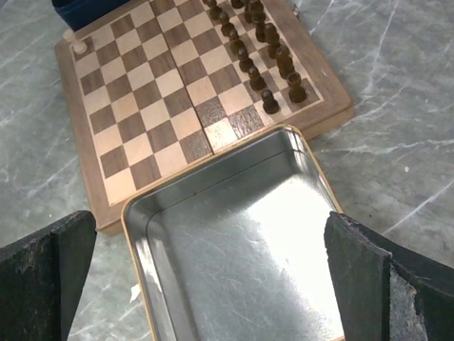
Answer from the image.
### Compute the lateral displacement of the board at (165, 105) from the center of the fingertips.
left: 2.4 inches

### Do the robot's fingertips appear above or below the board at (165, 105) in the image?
below

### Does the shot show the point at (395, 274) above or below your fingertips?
below

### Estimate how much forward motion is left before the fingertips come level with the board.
10.5 inches

